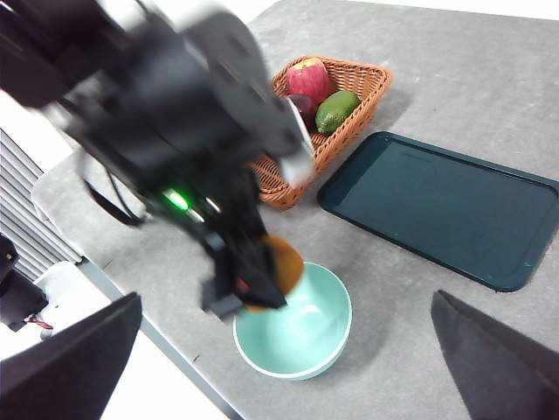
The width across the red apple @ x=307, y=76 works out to seven centimetres.
